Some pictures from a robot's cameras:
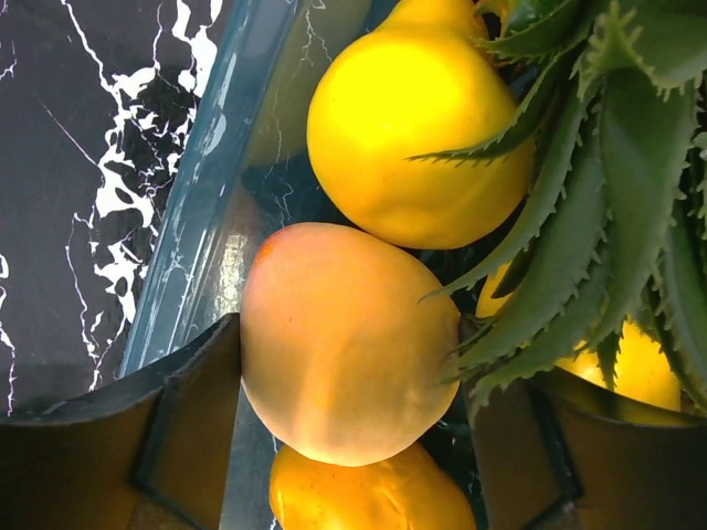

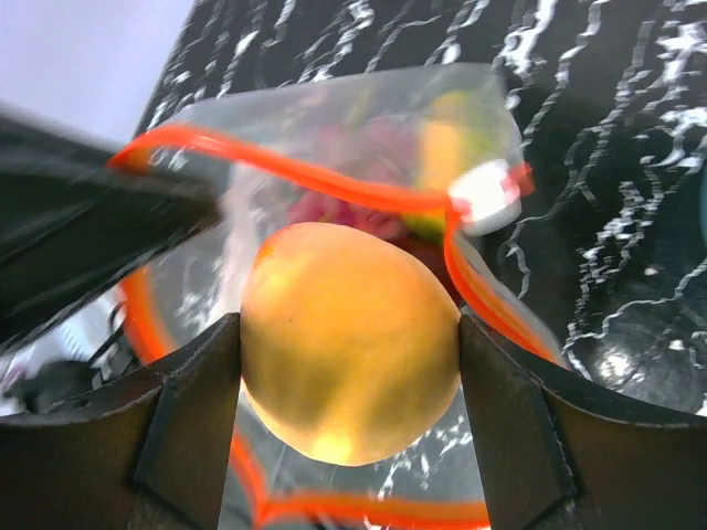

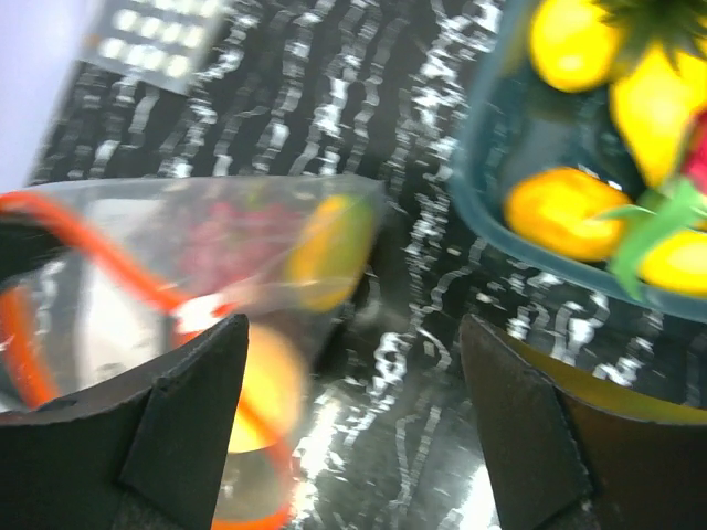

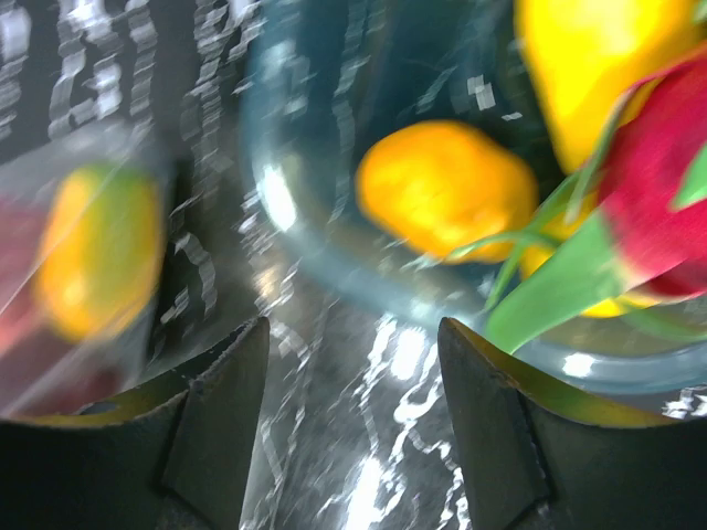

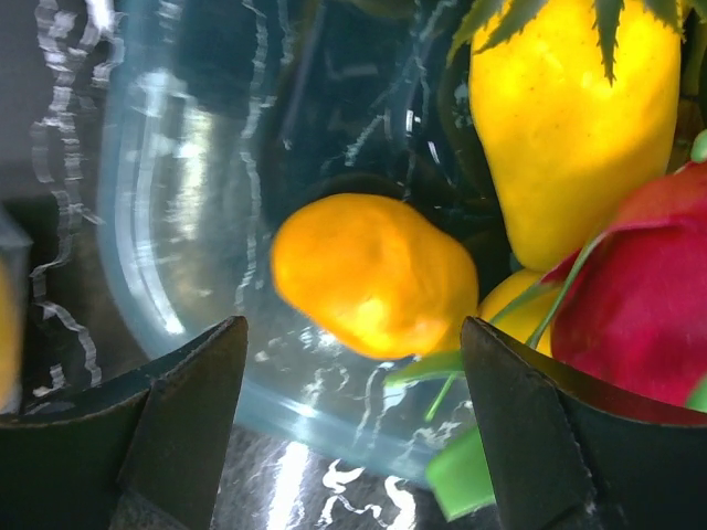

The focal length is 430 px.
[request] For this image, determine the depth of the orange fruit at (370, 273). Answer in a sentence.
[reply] The distance between the lens and the orange fruit at (370, 273) is 0.163 metres.
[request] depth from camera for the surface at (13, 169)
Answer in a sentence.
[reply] From the lens, the surface at (13, 169) is about 0.207 metres away.
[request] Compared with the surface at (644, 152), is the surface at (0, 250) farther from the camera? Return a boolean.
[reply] True
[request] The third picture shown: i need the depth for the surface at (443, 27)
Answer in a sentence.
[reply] The distance from the camera to the surface at (443, 27) is 0.429 metres.
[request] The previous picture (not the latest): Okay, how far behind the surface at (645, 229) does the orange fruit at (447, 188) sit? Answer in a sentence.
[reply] The range offset of the orange fruit at (447, 188) beyond the surface at (645, 229) is 0.063 metres.
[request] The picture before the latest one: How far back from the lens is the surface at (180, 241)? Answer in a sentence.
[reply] The camera's distance to the surface at (180, 241) comes out to 0.299 metres.
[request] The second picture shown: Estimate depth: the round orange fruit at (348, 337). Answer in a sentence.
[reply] The distance between the lens and the round orange fruit at (348, 337) is 0.125 metres.
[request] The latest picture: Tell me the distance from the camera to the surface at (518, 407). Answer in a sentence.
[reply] In camera coordinates, the surface at (518, 407) has a depth of 0.098 metres.
